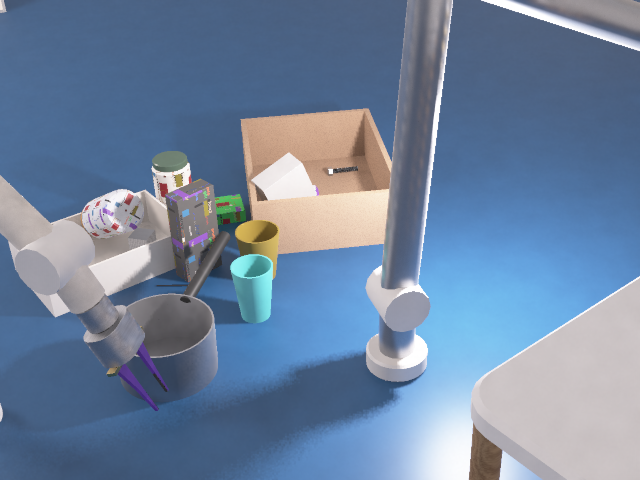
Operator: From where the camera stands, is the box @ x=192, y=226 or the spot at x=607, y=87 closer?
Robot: the box @ x=192, y=226
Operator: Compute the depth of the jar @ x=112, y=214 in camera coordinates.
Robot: 1.68 m
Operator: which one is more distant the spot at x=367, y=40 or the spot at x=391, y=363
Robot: the spot at x=367, y=40
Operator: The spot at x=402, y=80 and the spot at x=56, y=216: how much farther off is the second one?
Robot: 0.72 m
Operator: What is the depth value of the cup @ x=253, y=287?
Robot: 1.55 m
